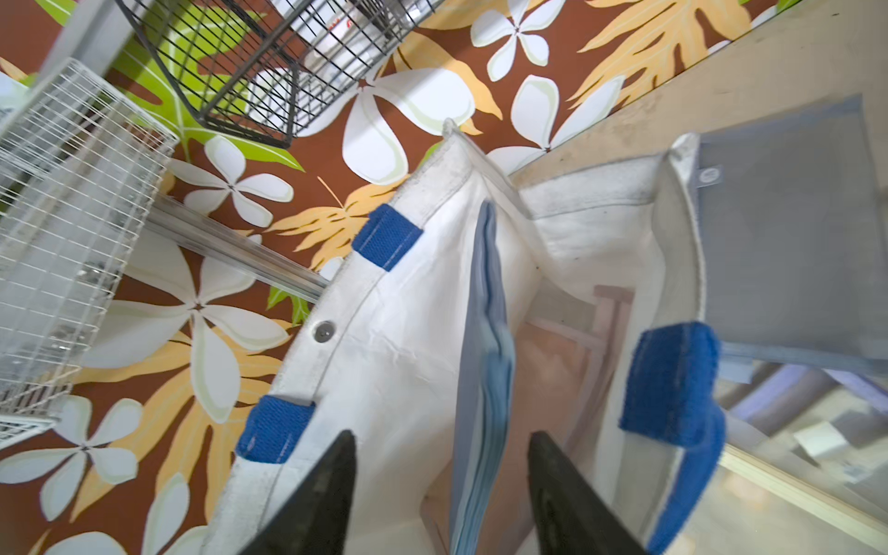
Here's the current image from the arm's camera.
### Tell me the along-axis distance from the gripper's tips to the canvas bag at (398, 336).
About 14.9 centimeters, forward only.

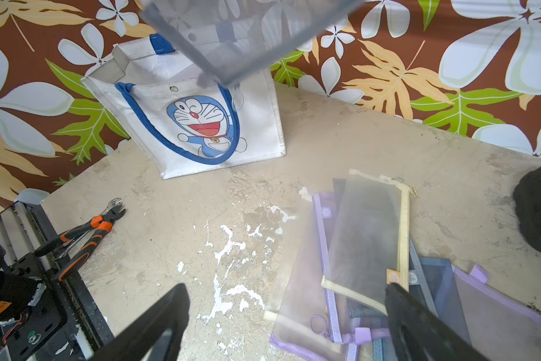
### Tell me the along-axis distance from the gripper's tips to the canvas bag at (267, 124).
About 38.5 centimeters, forward only.

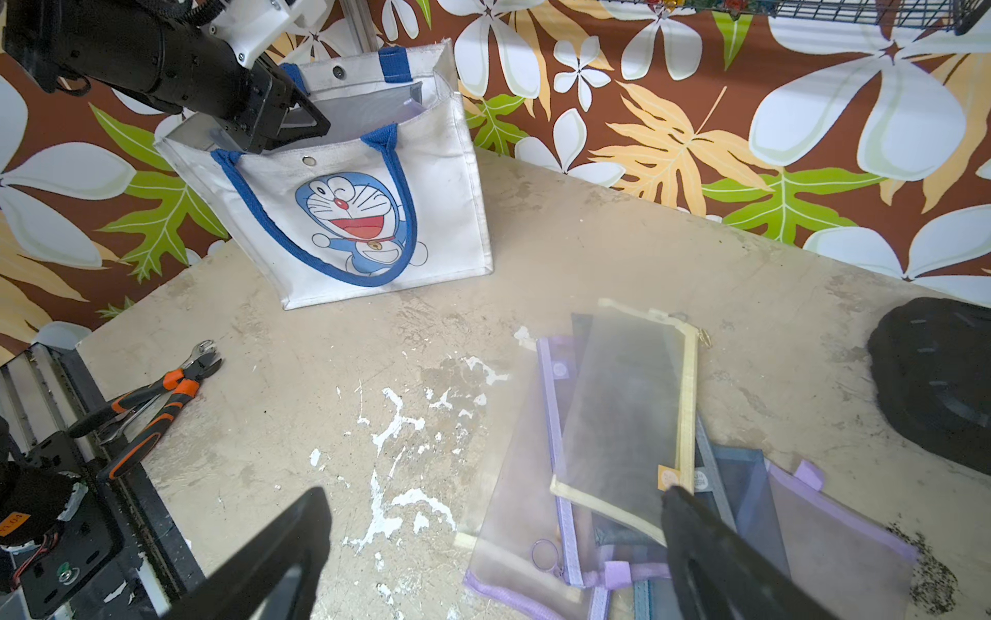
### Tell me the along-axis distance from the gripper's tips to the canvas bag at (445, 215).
About 38.3 centimeters, forward only.

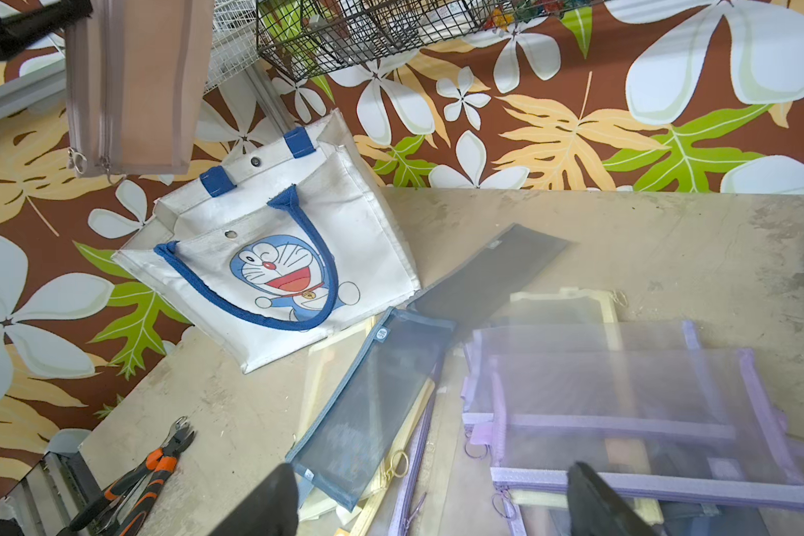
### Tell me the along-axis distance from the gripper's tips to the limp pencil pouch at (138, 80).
About 30.4 centimeters, forward only.

